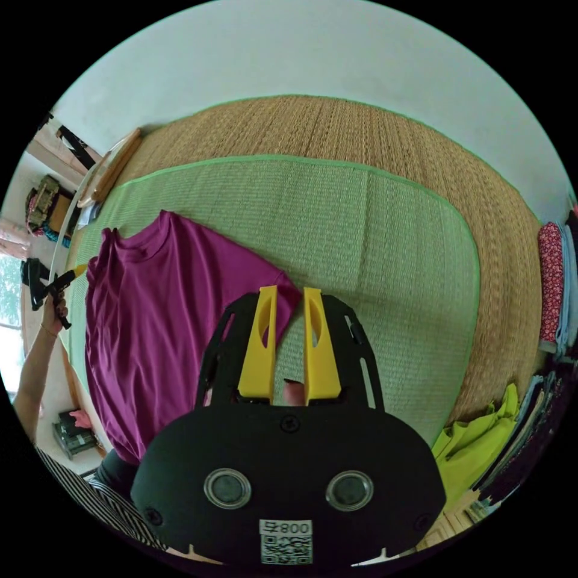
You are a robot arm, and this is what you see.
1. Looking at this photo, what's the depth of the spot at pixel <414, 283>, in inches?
8.7 inches
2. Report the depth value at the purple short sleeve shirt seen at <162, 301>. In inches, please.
10.7 inches
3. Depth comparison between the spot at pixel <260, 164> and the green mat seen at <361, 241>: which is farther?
the spot at pixel <260, 164>
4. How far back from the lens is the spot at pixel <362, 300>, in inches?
9.1 inches
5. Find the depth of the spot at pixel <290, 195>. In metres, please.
0.267 metres
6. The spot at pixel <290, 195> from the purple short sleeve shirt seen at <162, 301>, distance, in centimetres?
30.4 centimetres
